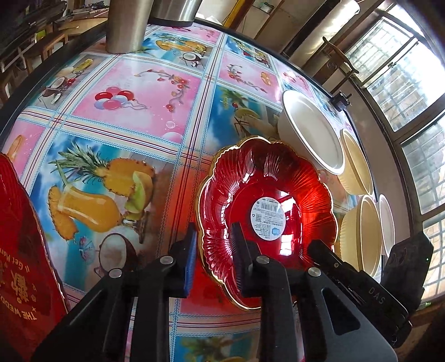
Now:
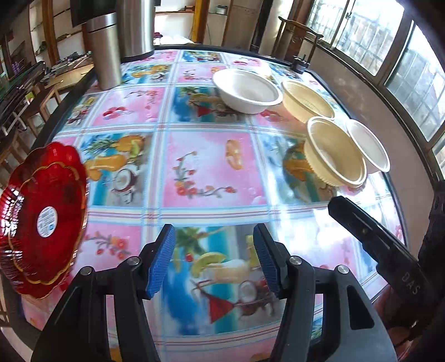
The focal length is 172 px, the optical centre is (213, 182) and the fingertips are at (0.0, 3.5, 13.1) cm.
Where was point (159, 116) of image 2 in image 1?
[187, 133]
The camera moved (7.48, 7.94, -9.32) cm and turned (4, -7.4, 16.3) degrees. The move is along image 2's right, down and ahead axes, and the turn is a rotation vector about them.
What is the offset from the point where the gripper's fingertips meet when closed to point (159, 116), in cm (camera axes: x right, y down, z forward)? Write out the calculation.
Same point in image 1: (187, 133)
Lens distortion: too large to triangulate
Depth ≈ 26.1 cm
Right of the camera ≈ -9.0 cm
Down from the camera ≈ -10.9 cm
From the fingertips = (right, down, depth) - fingertips = (-9.0, -10.9, 26.1) - (0.0, 3.5, 13.1) = (-9.0, -14.4, 13.0) cm
Between the fingers? no
